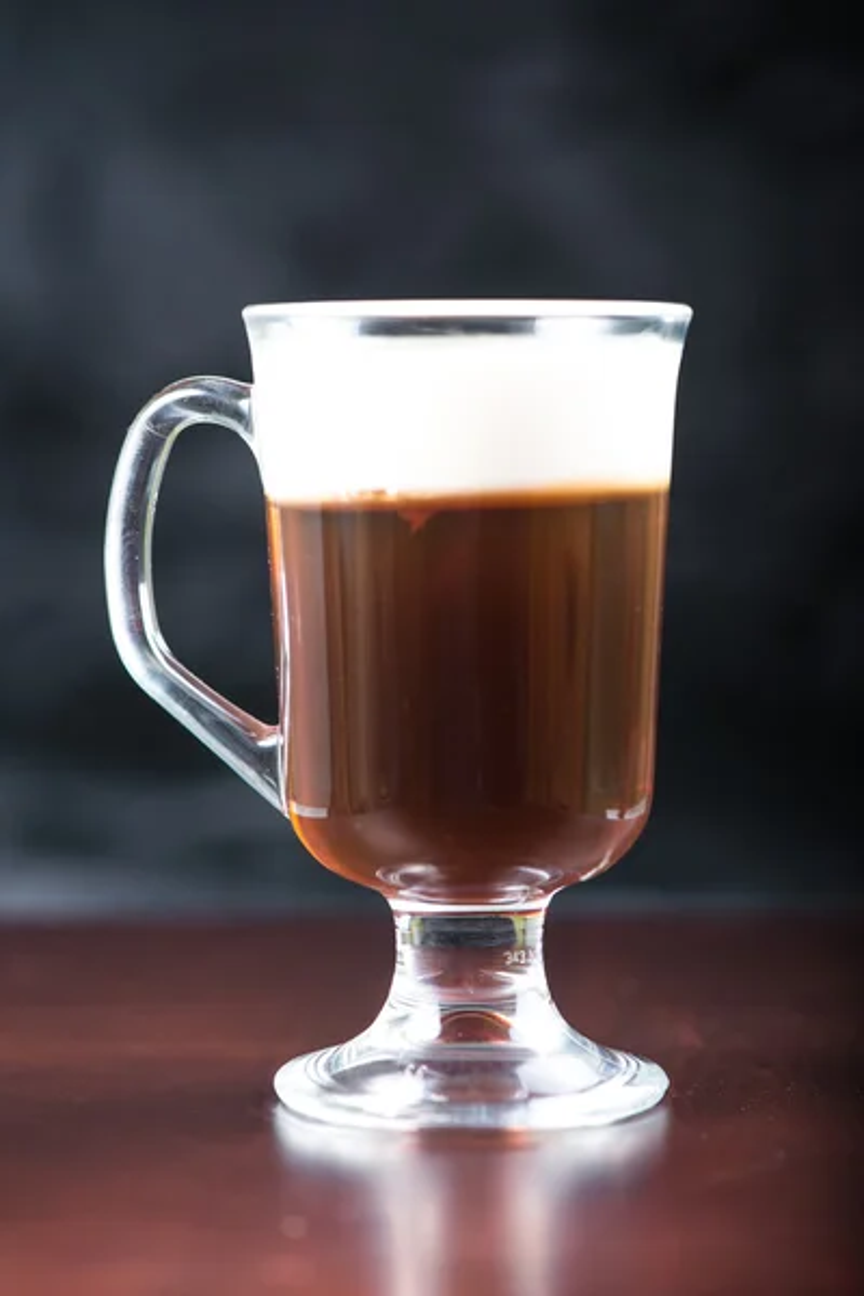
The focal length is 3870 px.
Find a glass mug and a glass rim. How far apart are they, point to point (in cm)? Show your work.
Glass mug: pixel (443, 664), depth ≈ 65.2 cm
Glass rim: pixel (471, 312), depth ≈ 64.2 cm
Difference across the image ≈ 5.9 cm
Depth difference = 65.2 - 64.2 = 1.0 cm
Straight-line distance = √(difference across the image² + depth difference²) = √(5.9² + 1.0²) = 6.0 cm
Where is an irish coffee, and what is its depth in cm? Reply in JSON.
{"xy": [467, 685], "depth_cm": 65.2}
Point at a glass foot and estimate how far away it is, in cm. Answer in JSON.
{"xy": [469, 1044], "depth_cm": 66.9}
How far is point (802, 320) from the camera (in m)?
0.883
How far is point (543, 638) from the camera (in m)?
0.655
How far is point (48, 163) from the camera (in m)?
0.882
